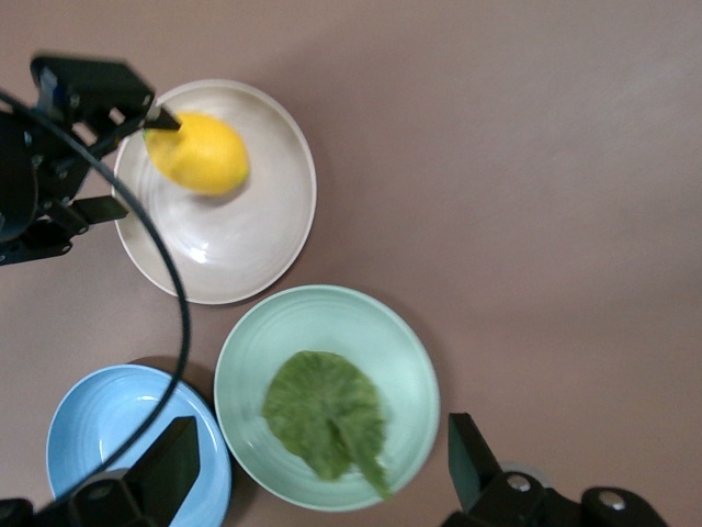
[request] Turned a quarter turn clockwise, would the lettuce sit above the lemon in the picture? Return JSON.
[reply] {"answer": "no"}
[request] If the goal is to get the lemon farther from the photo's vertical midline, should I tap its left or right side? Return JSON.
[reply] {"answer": "right"}
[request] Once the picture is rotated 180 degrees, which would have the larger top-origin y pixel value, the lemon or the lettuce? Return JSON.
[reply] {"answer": "the lemon"}
